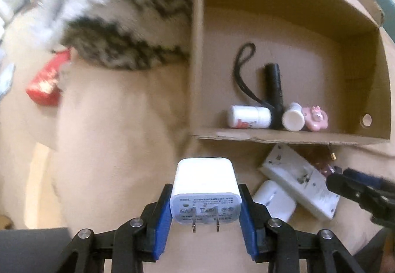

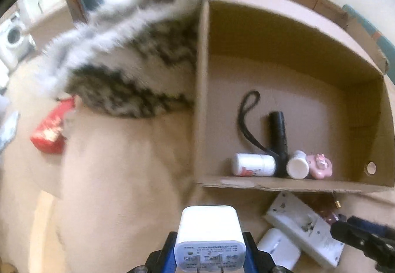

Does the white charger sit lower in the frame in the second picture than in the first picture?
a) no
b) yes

b)

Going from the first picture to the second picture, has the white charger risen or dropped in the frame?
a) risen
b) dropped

b)

